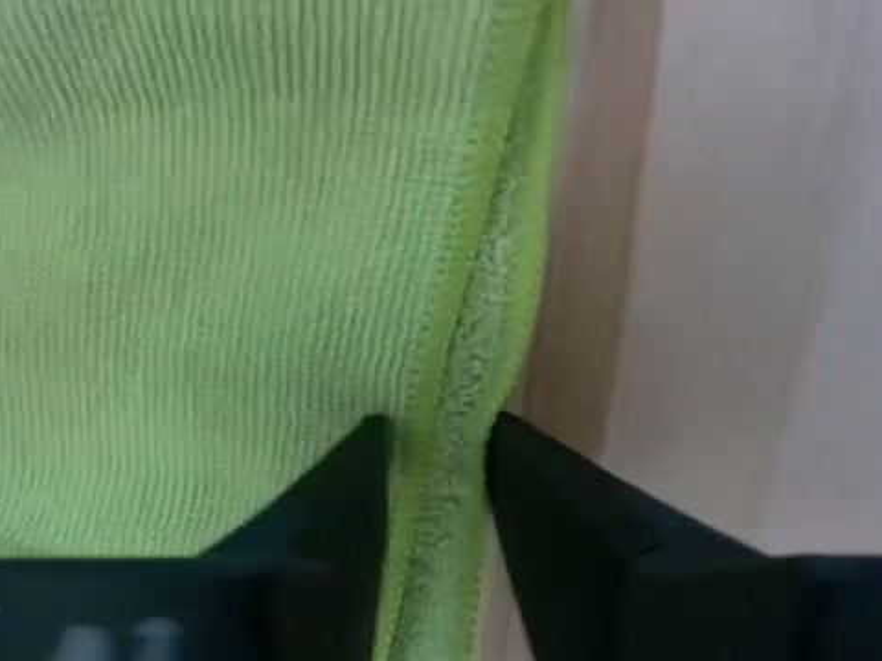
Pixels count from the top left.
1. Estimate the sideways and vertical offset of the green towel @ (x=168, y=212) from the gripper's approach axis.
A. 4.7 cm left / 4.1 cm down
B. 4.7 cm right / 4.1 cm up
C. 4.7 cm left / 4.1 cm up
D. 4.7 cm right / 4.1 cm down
C
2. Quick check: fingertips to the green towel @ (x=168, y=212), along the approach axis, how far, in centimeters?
0.7 cm
